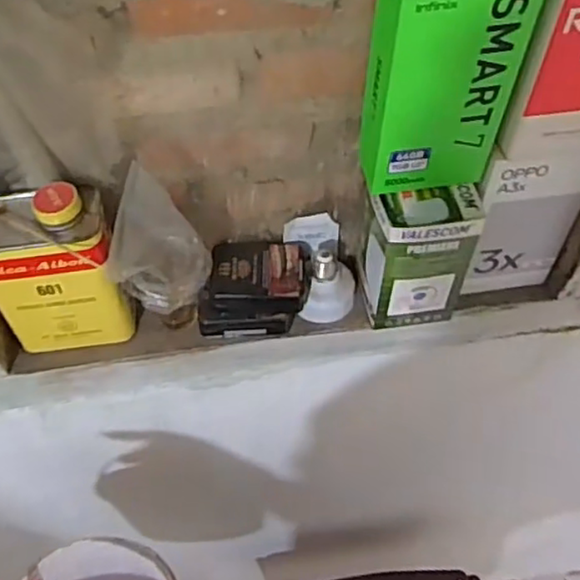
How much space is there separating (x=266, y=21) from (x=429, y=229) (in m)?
0.22

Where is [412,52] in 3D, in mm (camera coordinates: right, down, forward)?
(82, -160, 438)

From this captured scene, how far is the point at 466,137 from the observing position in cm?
51.3

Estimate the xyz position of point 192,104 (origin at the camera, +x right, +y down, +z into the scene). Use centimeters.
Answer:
(-8.6, -16.3, 56.3)

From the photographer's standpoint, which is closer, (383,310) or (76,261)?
(76,261)

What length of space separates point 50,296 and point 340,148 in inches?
12.32

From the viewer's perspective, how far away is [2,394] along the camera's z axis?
661 millimetres

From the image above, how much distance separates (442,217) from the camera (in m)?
0.55

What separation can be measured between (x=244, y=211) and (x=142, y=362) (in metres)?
0.19

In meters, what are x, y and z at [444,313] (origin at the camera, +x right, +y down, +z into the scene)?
(0.152, 0.023, 0.649)

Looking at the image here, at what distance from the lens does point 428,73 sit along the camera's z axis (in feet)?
1.50

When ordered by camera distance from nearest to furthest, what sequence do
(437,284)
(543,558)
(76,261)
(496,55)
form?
(496,55)
(76,261)
(437,284)
(543,558)

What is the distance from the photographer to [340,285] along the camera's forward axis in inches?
25.93

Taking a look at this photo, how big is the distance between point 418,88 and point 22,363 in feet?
1.52

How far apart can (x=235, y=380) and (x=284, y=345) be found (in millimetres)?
77

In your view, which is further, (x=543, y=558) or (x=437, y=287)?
(x=543, y=558)

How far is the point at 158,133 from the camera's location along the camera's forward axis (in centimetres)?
58.1

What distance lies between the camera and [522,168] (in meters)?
0.55

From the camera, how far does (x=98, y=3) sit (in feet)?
1.56

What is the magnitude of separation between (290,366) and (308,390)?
6.1cm

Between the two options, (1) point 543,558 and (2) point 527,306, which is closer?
(2) point 527,306

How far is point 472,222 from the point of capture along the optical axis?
543 millimetres

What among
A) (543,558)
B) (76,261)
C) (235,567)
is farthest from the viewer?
(543,558)
